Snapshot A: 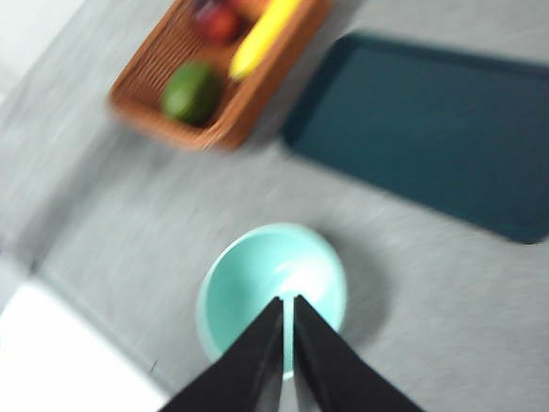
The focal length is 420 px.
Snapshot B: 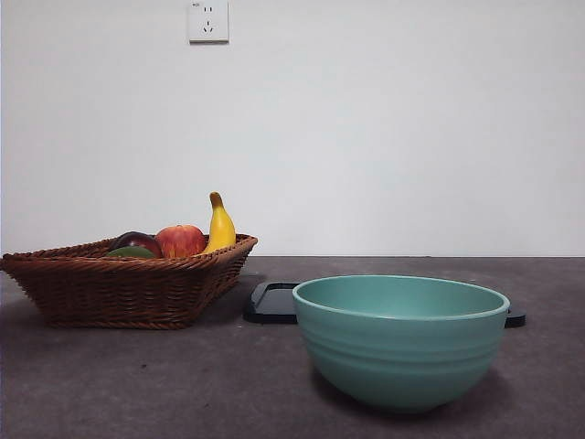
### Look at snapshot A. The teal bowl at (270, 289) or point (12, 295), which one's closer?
The teal bowl at (270, 289).

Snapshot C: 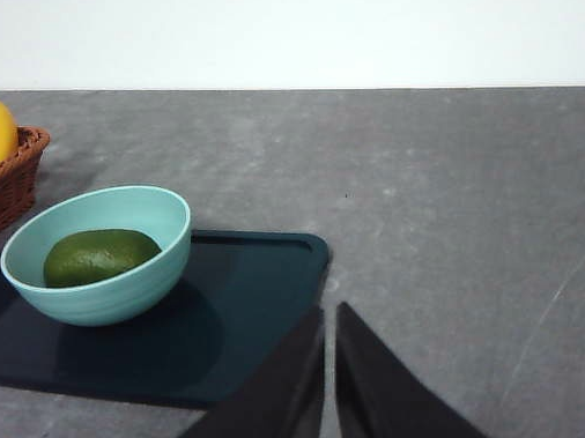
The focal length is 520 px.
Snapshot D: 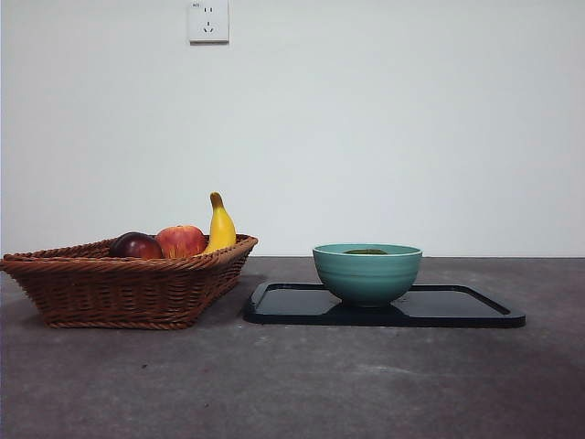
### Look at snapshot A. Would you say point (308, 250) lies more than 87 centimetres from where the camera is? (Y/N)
N.

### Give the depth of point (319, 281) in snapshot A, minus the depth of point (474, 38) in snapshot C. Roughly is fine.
-28 centimetres.

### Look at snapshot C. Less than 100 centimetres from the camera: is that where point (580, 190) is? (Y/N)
Y.

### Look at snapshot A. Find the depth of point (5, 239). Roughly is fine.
Around 57 centimetres.

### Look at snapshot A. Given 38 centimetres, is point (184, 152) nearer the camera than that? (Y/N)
N.

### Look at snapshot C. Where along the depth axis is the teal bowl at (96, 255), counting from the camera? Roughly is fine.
Around 35 centimetres.

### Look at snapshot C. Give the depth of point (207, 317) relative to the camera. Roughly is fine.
Around 36 centimetres.

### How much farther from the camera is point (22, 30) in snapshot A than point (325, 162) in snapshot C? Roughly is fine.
18 centimetres.

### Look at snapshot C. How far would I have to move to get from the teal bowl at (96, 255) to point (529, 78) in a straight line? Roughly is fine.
Around 57 centimetres.

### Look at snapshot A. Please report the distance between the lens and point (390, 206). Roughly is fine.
Around 38 centimetres.

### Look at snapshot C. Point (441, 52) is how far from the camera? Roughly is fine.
Around 67 centimetres.

